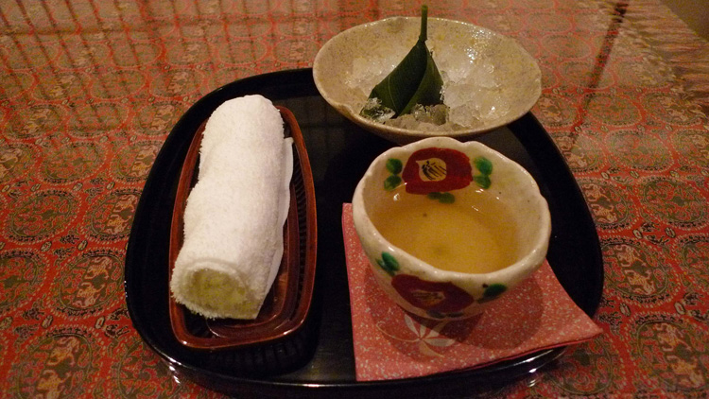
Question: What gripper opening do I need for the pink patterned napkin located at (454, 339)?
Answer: 11 cm

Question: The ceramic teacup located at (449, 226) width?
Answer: 9 cm

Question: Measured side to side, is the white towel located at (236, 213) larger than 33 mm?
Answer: yes

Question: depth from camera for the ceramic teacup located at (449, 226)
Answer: 23 cm

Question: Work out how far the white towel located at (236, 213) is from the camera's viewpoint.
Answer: 23 cm

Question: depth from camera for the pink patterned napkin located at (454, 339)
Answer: 21 cm

